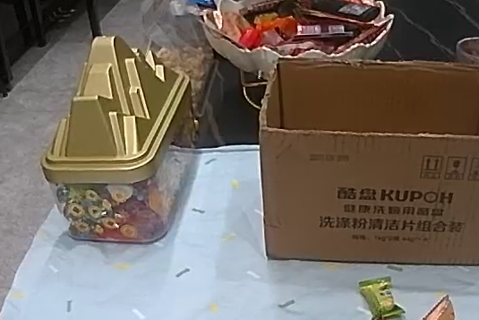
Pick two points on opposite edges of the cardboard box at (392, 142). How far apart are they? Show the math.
Physical size ~ 20.7 cm
Opposite edges: (390, 263), (395, 62)
Size in pixels = sqrt((395 - 390)**2 + (263 - 62)**2) = 201 px
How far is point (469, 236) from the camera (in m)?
0.492
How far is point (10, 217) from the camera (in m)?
1.271
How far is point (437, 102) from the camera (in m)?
0.571
